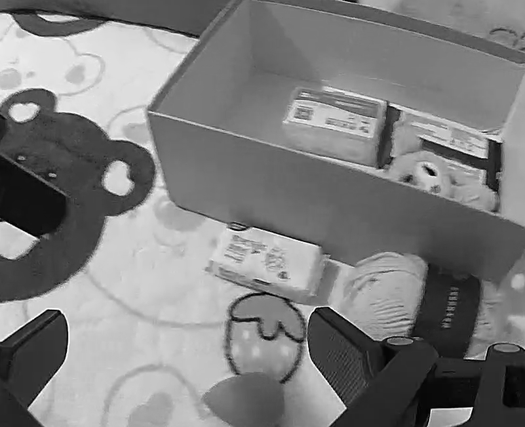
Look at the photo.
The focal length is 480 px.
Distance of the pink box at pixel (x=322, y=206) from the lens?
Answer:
About 13.2 inches
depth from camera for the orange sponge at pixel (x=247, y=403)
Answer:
About 11.4 inches
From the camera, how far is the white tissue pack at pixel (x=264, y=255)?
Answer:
About 14.4 inches
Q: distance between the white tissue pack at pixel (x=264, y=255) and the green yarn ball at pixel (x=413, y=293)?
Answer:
About 4.7 inches
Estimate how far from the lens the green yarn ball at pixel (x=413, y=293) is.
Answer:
About 11.5 inches
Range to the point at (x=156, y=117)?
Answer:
About 13.0 inches
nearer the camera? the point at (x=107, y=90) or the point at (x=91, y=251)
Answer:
The point at (x=91, y=251)
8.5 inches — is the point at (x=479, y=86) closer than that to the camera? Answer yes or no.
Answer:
No
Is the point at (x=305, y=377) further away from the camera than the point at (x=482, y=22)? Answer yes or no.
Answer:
No
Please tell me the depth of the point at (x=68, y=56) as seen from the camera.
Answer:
About 21.7 inches
